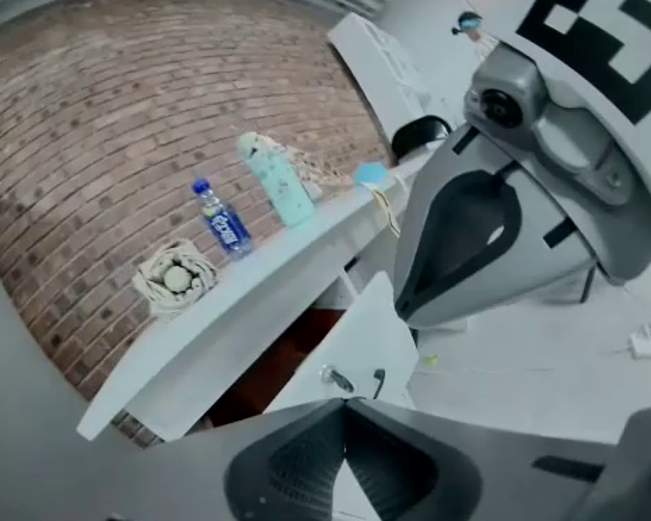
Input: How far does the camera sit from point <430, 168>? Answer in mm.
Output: 113 mm
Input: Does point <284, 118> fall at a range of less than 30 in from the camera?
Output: no
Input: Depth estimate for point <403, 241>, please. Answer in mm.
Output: 125 mm
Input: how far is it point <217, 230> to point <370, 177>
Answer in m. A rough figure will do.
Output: 0.55 m
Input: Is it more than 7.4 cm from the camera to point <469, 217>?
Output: yes
